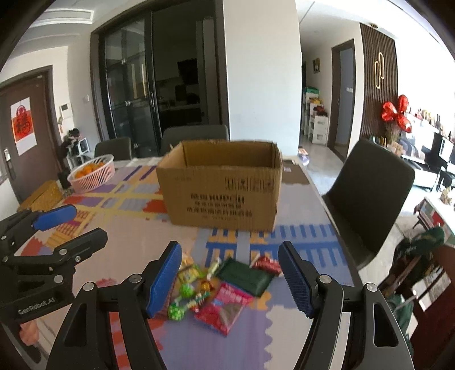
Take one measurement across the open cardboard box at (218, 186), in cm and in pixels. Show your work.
Actual size ~ 20.6 cm
Edges: (216, 228), (221, 139)
Apparent size = sqrt((221 - 216)**2 + (228 - 139)**2) = 89 px
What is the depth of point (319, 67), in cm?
277.9
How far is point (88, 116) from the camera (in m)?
1.427
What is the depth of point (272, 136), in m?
1.404
